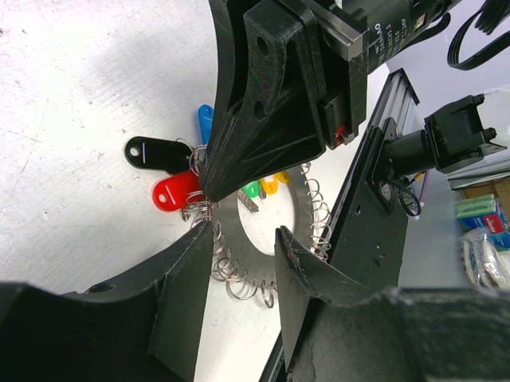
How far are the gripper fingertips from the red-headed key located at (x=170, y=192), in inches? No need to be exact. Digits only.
3
